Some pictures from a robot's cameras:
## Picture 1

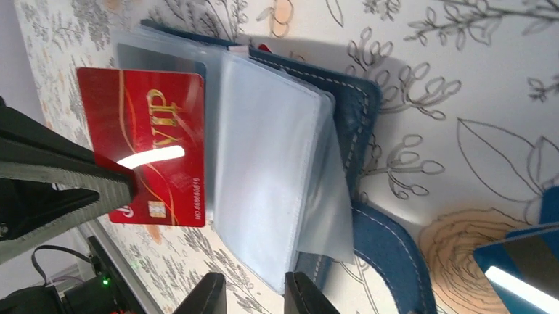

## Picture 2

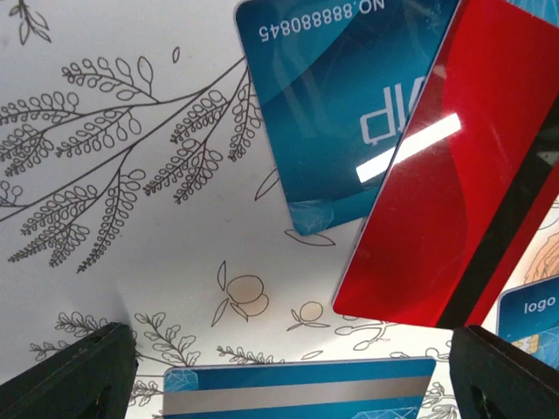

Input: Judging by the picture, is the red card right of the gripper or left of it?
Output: Right.
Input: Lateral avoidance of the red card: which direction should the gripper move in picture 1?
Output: Right.
